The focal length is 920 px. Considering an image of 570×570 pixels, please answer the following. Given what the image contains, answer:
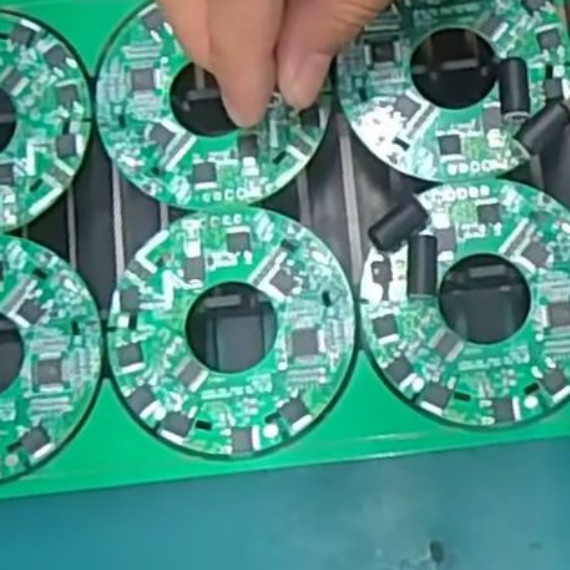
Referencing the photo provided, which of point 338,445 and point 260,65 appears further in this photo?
point 338,445

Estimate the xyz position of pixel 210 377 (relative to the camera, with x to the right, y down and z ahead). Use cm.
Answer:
(-2.0, 2.6, 26.3)

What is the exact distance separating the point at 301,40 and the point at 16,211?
0.329 feet

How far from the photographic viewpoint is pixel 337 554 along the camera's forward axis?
286 millimetres

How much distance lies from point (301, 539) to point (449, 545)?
0.149 ft

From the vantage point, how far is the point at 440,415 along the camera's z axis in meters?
0.252

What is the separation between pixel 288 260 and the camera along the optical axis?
0.265m

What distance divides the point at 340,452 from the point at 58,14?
15.5 cm

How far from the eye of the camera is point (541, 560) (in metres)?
0.276

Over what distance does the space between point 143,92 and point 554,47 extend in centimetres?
12.2

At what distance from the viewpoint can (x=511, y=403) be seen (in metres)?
0.250

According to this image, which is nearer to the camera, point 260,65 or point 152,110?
point 260,65

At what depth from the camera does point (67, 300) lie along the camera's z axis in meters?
0.273

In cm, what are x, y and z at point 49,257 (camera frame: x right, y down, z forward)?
(-6.7, -0.8, 27.6)

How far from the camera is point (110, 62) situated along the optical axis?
0.281 metres

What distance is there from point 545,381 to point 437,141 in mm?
75

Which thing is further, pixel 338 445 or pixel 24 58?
pixel 24 58

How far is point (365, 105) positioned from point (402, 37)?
0.92 inches

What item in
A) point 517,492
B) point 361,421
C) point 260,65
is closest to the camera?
point 260,65

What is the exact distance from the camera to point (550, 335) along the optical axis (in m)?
0.251

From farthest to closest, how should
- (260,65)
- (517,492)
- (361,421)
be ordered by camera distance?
(517,492)
(361,421)
(260,65)

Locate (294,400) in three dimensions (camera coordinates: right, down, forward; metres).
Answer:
(0.003, 0.032, 0.258)

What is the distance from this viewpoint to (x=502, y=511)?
11.06 inches
